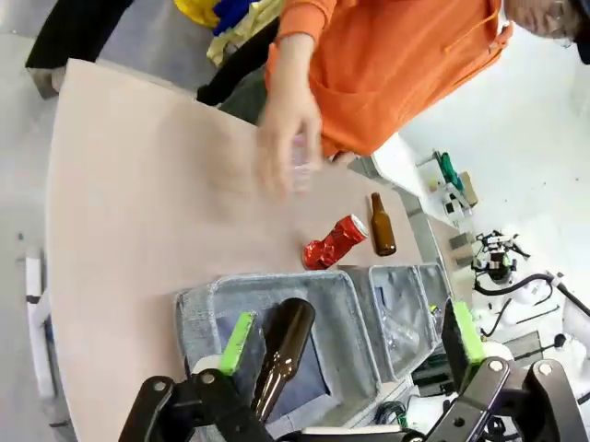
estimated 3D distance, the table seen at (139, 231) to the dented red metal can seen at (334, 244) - 325 millimetres
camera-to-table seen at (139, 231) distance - 369 millimetres
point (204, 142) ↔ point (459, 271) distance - 1938 millimetres
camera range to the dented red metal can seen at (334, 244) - 572 millimetres
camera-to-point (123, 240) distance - 347 millimetres
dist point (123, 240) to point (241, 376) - 303 millimetres
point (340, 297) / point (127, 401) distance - 358 millimetres
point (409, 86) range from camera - 632 millimetres
